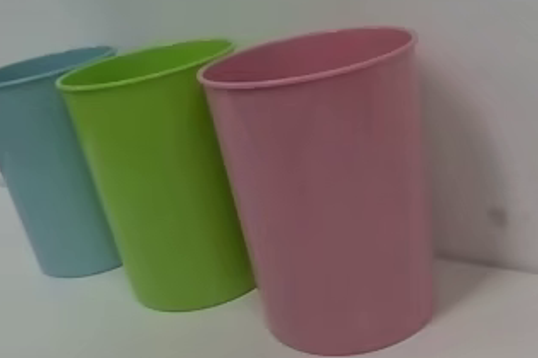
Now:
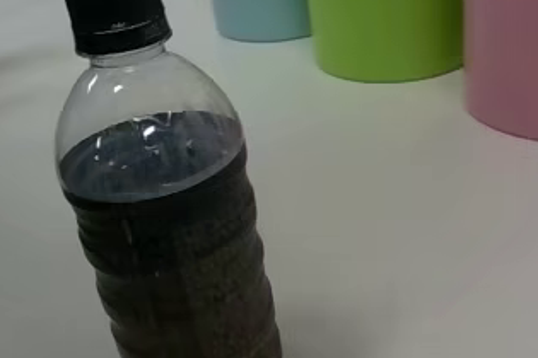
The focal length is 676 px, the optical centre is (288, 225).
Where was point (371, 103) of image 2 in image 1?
[185, 335]
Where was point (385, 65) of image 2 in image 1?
[193, 295]
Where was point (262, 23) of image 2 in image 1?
[79, 259]
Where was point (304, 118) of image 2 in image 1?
out of view
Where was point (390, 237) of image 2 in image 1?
out of view
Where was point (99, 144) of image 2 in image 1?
out of view
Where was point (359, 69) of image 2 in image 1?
[171, 300]
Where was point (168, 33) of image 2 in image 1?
out of view
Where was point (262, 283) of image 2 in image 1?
out of view
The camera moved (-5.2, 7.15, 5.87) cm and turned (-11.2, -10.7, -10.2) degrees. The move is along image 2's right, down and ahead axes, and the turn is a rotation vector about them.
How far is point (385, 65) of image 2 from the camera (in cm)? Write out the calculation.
In image 1: (193, 295)
Lens distortion: small
With the camera's turn undone = (193, 295) rotated by (11.2, 10.7, 10.2) degrees = (321, 156)
Shift in y = 156 - 65 = 91 px
Pixels from centre = 156 - 225 = -69 px
Depth = (focal length · move down - pixels from centre · move ahead) / shift = (676 · 7.15 - (-69) · 5.87) / 91 = (4833.4 - (-405.03)) / 91 = 5238.43 / 91 = 57.6 cm
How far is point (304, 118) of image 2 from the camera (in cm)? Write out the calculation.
In image 1: out of view, so can't triangulate
Estimated depth ≈ 53.6 cm
